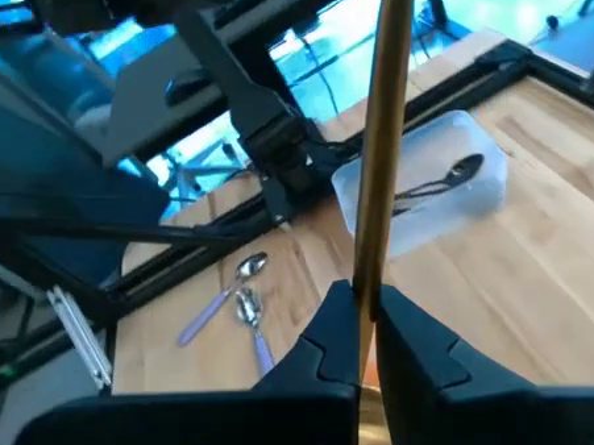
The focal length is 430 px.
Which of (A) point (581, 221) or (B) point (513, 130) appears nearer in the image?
(A) point (581, 221)

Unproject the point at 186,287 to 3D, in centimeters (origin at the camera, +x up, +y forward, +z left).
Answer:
(-9.9, 66.1, 16.5)

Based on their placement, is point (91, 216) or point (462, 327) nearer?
point (462, 327)

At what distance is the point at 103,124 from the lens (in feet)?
5.354

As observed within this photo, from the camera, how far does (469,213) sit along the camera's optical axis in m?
0.474

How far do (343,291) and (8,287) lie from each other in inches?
136.23

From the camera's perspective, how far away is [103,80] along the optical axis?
1975mm

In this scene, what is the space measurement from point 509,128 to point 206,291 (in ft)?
1.570

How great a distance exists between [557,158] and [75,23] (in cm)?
48.8

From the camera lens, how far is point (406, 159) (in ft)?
1.907

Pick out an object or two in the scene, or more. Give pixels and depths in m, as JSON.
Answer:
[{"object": "black spoon", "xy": [444, 179], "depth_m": 0.525}, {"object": "gold spoon", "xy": [378, 148], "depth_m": 0.089}]

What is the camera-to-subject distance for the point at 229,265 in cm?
64.3

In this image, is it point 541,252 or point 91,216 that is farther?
point 91,216

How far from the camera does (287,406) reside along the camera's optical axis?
3.5 cm

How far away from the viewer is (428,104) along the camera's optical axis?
638 mm

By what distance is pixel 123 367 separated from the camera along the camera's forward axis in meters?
0.611

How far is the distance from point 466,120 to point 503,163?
0.100 metres

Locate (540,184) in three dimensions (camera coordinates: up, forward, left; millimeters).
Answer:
(43, 465, -280)
